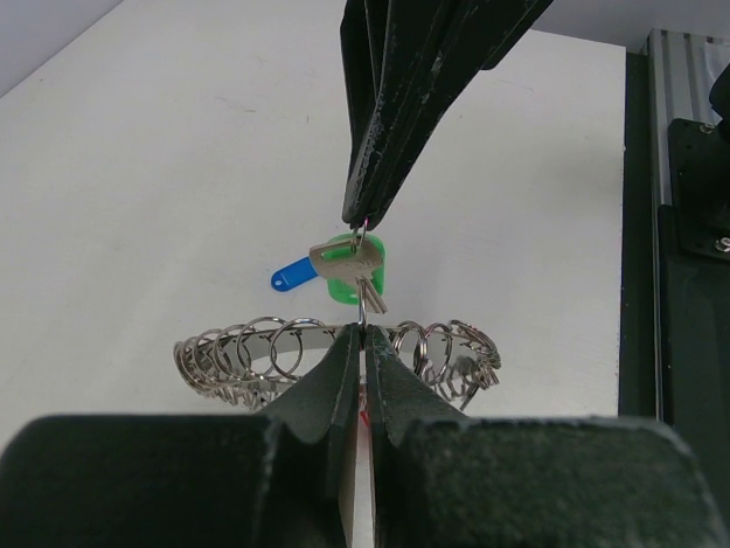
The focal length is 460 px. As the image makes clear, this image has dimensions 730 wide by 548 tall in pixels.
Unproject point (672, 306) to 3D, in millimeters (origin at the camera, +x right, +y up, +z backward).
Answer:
(262, -28, -385)

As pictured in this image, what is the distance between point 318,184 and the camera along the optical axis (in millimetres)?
464

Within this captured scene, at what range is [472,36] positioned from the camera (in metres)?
0.120

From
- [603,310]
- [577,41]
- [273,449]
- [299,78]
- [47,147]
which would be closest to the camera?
[273,449]

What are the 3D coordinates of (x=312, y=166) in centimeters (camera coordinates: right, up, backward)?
(-5.4, 11.1, -47.9)

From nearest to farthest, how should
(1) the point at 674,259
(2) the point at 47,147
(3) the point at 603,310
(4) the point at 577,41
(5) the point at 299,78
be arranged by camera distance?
(3) the point at 603,310
(1) the point at 674,259
(2) the point at 47,147
(5) the point at 299,78
(4) the point at 577,41

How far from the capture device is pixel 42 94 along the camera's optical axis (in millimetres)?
545

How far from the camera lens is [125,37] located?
613 mm

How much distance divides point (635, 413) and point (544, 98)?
37.7cm

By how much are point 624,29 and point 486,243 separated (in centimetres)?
46.7

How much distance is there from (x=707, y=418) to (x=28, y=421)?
1.630 feet

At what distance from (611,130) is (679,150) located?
71 mm

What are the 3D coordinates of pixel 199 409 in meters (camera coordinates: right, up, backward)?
(-0.122, -0.100, -0.334)

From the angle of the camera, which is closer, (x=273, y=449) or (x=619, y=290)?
(x=273, y=449)

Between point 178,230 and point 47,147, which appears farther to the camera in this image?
point 47,147

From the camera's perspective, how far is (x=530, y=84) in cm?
56.1

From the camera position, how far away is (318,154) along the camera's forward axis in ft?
1.604

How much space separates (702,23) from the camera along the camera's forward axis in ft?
2.024

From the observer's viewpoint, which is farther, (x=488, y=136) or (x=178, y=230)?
(x=488, y=136)

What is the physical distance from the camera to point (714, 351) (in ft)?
1.186

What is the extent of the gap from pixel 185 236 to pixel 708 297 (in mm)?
469

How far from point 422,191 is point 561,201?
0.139 m

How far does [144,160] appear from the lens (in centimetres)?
48.3
